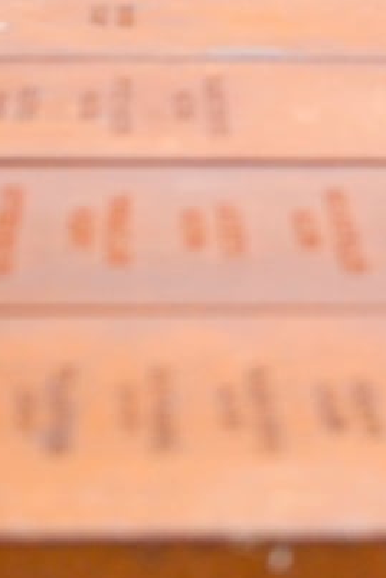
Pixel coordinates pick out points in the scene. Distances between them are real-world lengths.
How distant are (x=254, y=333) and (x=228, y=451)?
164mm

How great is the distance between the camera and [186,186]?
159 centimetres

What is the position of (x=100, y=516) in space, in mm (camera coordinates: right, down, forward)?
(-57, 139, 1138)

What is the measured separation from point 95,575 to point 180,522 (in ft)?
0.20

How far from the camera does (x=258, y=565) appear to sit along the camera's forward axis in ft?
3.75

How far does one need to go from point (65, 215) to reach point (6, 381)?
292 mm

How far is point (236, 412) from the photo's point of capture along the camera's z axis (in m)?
1.25

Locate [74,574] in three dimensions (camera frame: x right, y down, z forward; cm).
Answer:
(-7, 17, 114)

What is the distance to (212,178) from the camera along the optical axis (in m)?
1.61

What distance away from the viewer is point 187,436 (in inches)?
48.1

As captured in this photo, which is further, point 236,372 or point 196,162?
point 196,162

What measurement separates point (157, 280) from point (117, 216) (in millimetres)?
121

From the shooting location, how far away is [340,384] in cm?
129

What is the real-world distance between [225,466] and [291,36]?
34.1 inches

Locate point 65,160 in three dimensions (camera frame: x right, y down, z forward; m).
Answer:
(-0.11, -0.12, 1.65)

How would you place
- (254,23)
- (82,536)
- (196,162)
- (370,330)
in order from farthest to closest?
(254,23) > (196,162) > (370,330) > (82,536)

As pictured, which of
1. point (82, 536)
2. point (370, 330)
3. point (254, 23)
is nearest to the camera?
point (82, 536)

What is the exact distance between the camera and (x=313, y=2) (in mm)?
2077

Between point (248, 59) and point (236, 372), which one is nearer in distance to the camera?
point (236, 372)

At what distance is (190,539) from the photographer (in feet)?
3.70

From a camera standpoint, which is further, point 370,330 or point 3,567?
point 370,330

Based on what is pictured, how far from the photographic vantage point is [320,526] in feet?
3.73

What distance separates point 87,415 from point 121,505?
11cm
